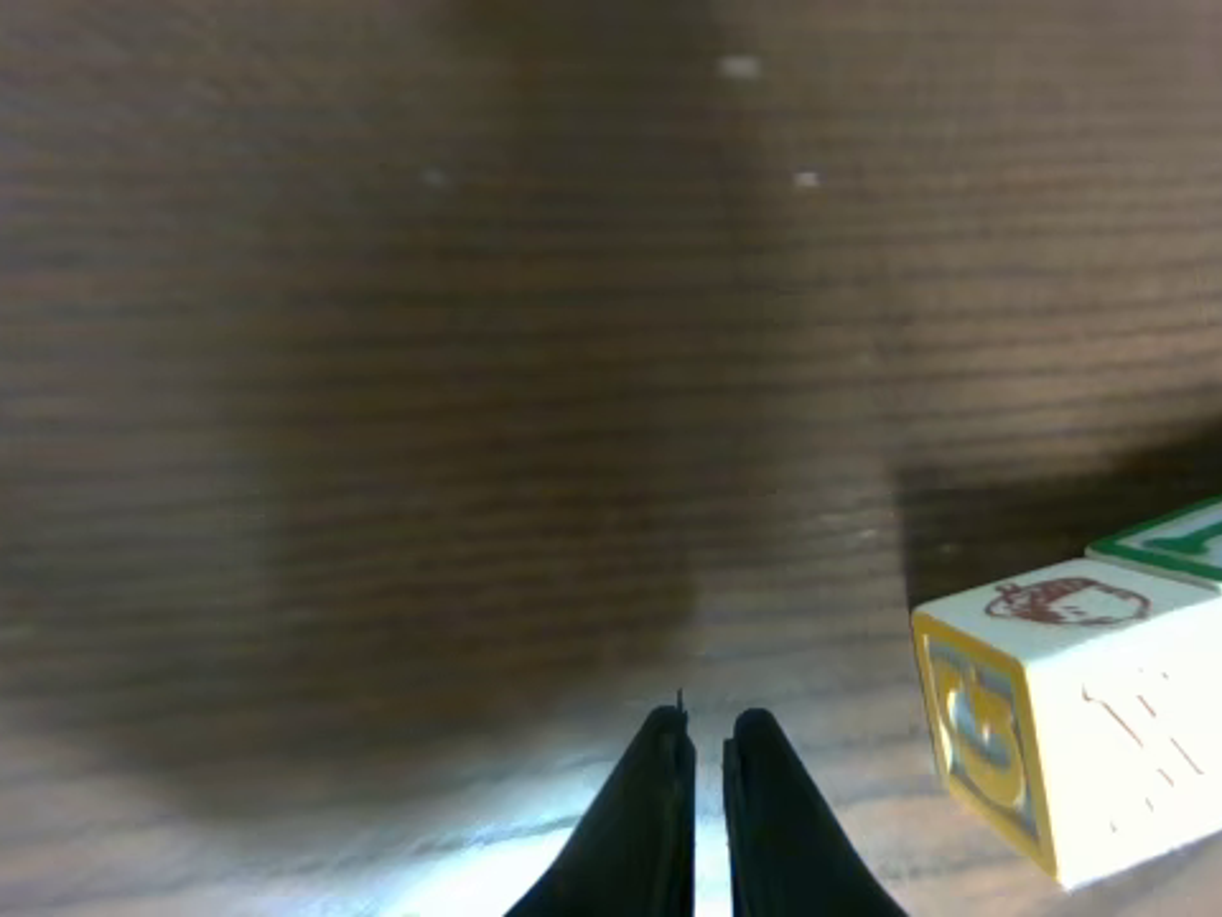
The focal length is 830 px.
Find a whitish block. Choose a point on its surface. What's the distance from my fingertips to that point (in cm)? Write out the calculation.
Where the fingertips would meet: pixel (703, 753), depth ≈ 9.5 cm
Whitish block: pixel (1080, 658), depth ≈ 9.9 cm
Ahead = object depth - fingertip depth = 9.9 - 9.5 = 0.4 cm
Right of the fingertips ≈ 4.5 cm
Down from the fingertips ≈ -1.0 cm
Distance = sqrt(ahead^2 + right^2 + down^2) = sqrt(0.4^2 + 4.5^2 + (-1.0)^2) = 4.6 cm
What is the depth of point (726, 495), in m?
0.118
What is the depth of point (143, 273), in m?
0.099
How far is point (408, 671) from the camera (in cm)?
10.9
